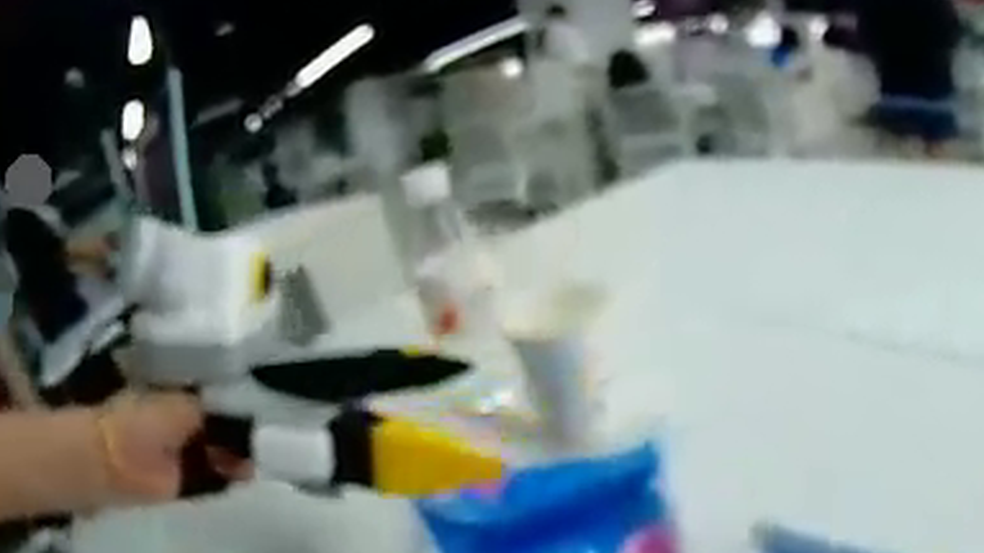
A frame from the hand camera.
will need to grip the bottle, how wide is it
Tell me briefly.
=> It measures about 4.7 cm.
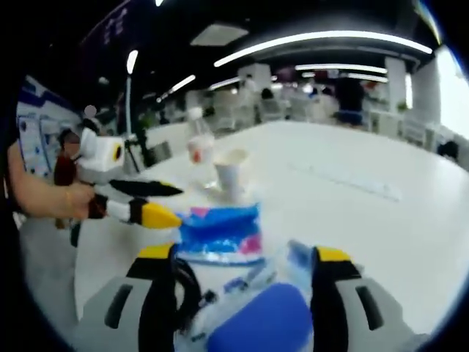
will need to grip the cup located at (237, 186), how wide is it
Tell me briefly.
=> It measures about 5.0 cm.
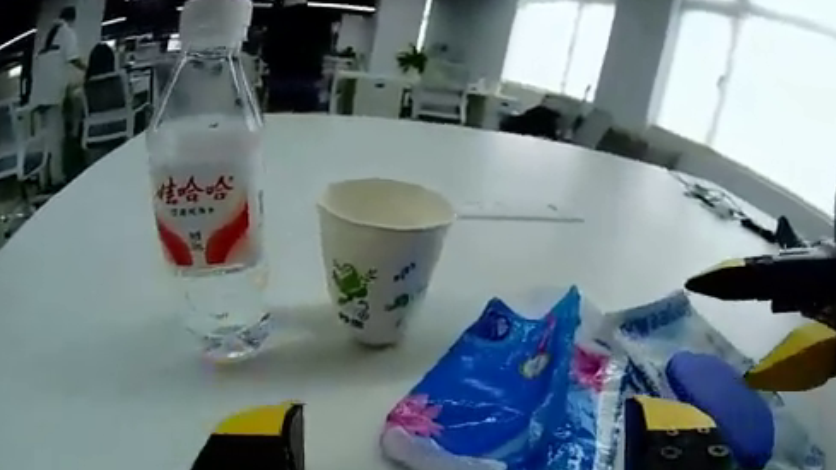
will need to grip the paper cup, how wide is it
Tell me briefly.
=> It measures about 5.9 cm.
